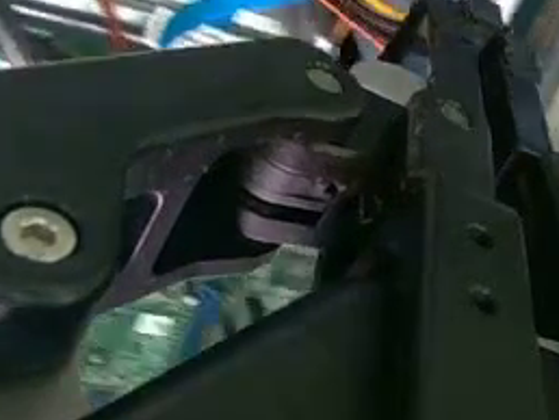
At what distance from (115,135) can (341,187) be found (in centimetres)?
3.8

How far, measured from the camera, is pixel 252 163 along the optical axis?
11.1 centimetres

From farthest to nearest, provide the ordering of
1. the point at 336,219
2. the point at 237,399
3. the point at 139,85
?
the point at 336,219 → the point at 139,85 → the point at 237,399

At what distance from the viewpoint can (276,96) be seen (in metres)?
0.104

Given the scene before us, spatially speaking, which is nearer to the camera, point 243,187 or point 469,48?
point 243,187

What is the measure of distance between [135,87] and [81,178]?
0.017 meters

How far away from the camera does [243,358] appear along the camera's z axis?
2.96 inches

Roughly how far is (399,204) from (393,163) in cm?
1.6

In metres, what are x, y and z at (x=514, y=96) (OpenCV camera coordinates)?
(0.038, -0.018, 0.134)

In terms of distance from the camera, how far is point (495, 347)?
76mm

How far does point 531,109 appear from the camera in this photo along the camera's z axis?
134 millimetres

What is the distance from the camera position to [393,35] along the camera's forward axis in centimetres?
15.1

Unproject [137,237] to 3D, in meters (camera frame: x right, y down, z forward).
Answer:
(-0.015, 0.003, 0.099)

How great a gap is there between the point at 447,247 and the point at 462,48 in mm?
60

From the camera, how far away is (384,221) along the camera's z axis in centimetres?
9.9

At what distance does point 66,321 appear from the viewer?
7.2 centimetres

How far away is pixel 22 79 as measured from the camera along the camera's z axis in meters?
0.088

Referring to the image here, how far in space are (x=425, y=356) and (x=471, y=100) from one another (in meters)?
0.058

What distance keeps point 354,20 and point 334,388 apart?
9.6 cm

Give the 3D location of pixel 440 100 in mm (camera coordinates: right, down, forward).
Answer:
(22, -15, 117)

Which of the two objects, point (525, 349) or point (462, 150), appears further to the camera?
point (462, 150)

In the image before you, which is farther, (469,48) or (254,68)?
(469,48)

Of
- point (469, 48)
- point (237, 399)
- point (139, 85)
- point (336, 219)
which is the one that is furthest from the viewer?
point (469, 48)
